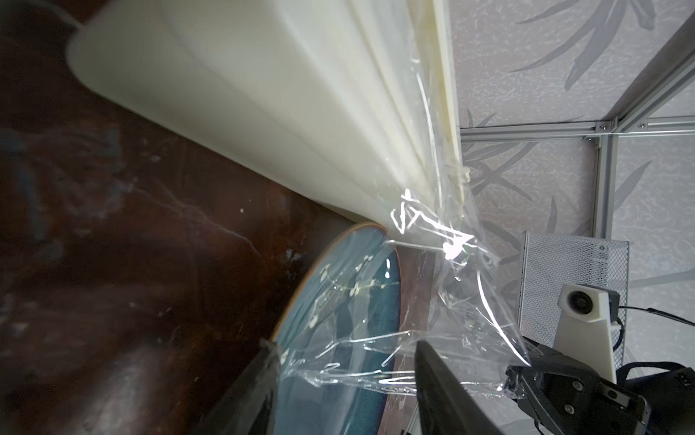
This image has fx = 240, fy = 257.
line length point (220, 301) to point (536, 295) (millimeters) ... 757
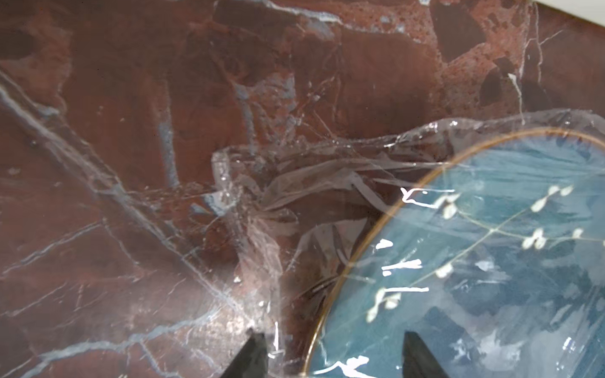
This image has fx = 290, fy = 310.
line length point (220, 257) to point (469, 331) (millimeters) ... 126
